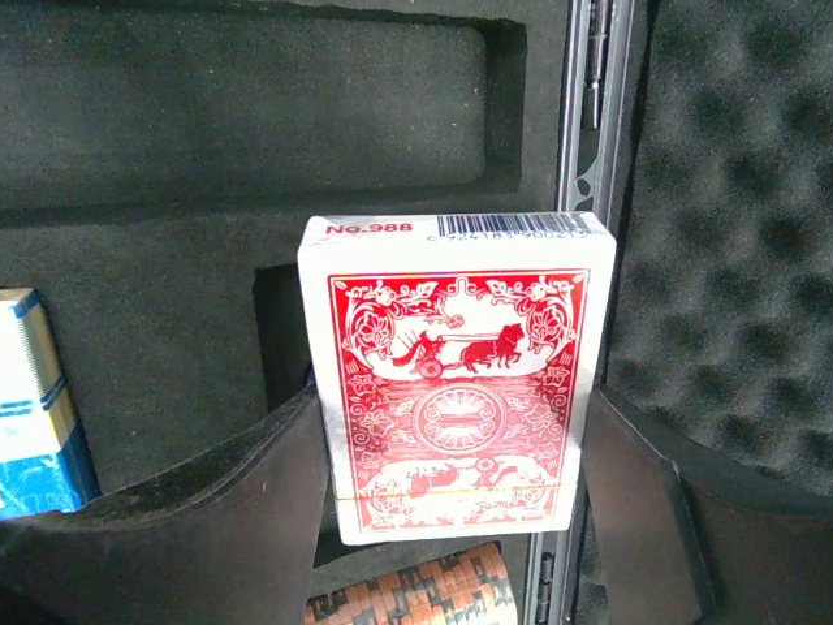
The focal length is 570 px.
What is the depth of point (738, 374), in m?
0.17
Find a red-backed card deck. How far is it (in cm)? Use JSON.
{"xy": [456, 300], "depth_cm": 11.7}
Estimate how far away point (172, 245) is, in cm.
11.7
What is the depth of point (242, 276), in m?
0.12
